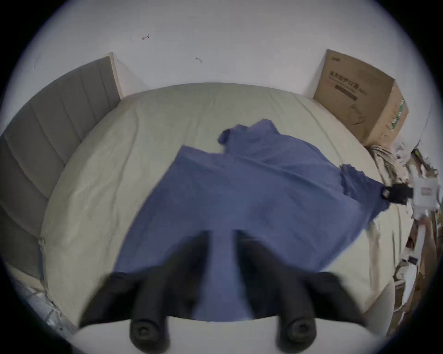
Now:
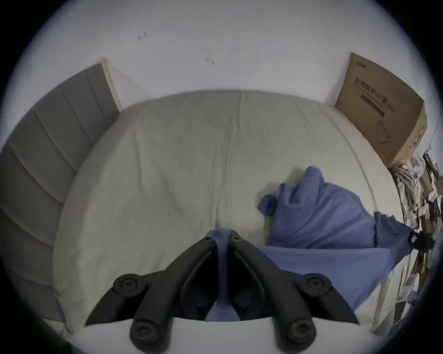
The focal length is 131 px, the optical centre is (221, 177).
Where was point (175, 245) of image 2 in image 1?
[154, 164]
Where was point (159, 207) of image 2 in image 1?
[148, 145]
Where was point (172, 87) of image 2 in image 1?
[166, 80]
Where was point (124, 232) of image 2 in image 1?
[118, 163]
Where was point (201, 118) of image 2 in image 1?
[186, 99]
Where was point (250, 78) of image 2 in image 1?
[231, 73]
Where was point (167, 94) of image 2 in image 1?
[161, 85]
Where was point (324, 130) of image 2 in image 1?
[291, 109]
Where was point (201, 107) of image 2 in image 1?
[188, 93]
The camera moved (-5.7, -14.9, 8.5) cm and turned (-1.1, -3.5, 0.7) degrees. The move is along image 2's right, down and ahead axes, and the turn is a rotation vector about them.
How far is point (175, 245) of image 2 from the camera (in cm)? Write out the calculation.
In image 1: (154, 164)
Lens distortion: too large to triangulate
Estimated depth ~ 19.6 cm
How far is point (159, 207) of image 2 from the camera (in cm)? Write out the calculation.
In image 1: (148, 145)
Lens distortion: too large to triangulate
Estimated depth ~ 23.6 cm
